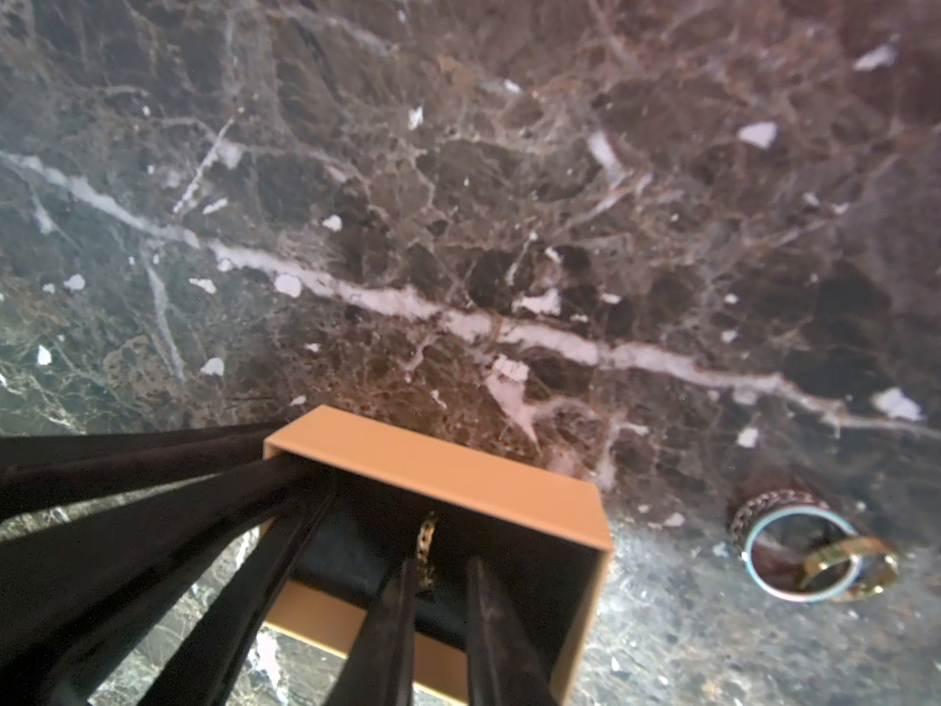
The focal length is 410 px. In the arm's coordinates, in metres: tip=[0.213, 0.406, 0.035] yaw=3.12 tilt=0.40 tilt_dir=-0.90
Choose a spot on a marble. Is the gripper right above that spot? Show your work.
Marble: at (581, 224)
Going straight down, the gripper lands at: (446, 561)
Error right in the picture: about 0.028 m
Error up in the picture: about 0.078 m
Picture right, in the arm's axes = (cos(yaw), sin(yaw)) = (cos(3.12), sin(3.12)) = (-1.000, 0.022)
Picture up, in the arm's axes = (-sin(yaw), cos(yaw)) = (-0.022, -1.000)
Move = error right * picture right + error up * picture up = 0.028 * (-1.000, 0.022) + 0.078 * (-0.022, -1.000) = (-0.030, -0.077) m
Goal = tip + move = (0.213, 0.406) + (-0.030, -0.077) = (0.183, 0.329) m
Length of the move = sqrt((-0.030)^2 + (-0.077)^2) = 0.083 m
Lined up (within 0.02 m)? 0.083 >= 0.02, so no
